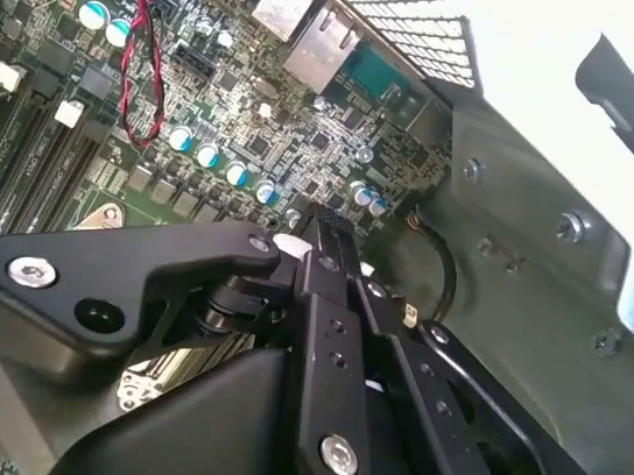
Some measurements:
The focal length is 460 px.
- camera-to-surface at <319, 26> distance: 15.1 cm
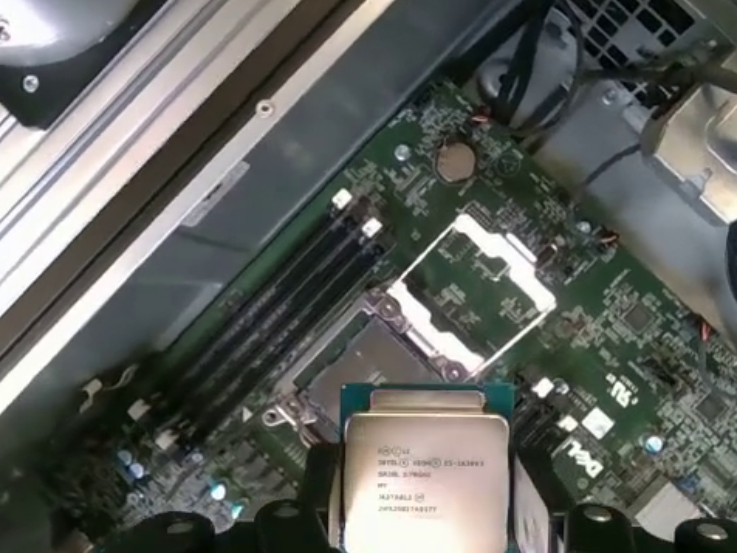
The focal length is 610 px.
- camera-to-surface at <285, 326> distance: 31.3 cm
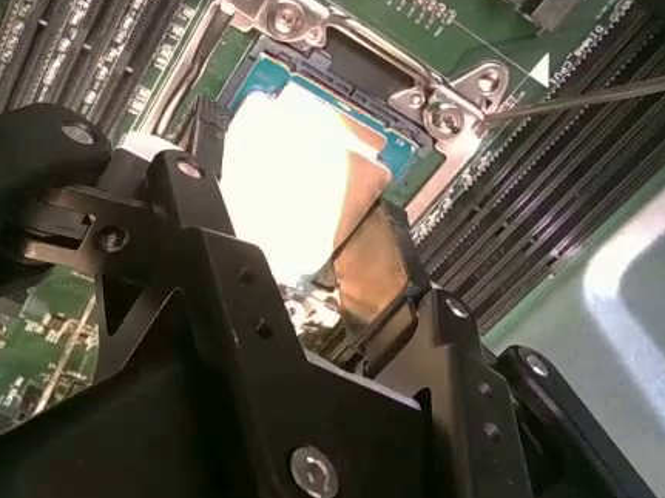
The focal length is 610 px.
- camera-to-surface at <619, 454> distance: 10.8 cm
